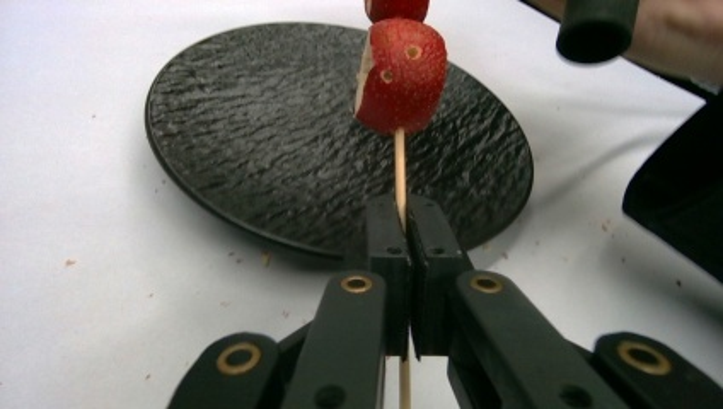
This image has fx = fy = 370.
Using depth, how far is the surface at (28, 145) from the surface at (89, 317) in centimeters? Reply in plain English. It's about 10.2 cm.
Please identify which of the surface at (40, 234) and the surface at (462, 293) is nearest the camera. Reply in plain English. The surface at (462, 293) is the nearer one.
The surface at (635, 75) is how far from the camera in centimeters? Reply in plain English. Its depth is about 40.2 cm.
The surface at (283, 321) is how far from the camera in centimeters? Reply in plain English. Approximately 13.9 cm.
is the surface at (413, 271) further away than 10 cm from cam
Write 1 for yes and 0 for no. 0
